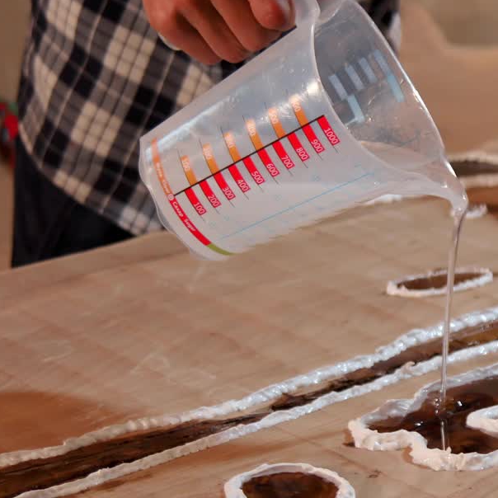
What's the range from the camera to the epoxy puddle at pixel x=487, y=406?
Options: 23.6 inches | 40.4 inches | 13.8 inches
40.4 inches

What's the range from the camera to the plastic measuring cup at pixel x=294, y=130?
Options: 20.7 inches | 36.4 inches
36.4 inches

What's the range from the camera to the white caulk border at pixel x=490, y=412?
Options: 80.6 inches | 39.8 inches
39.8 inches

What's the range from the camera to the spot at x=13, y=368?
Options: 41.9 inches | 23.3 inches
41.9 inches

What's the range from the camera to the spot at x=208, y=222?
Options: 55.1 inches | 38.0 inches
38.0 inches

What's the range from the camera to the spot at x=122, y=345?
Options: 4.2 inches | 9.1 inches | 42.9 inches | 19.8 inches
42.9 inches

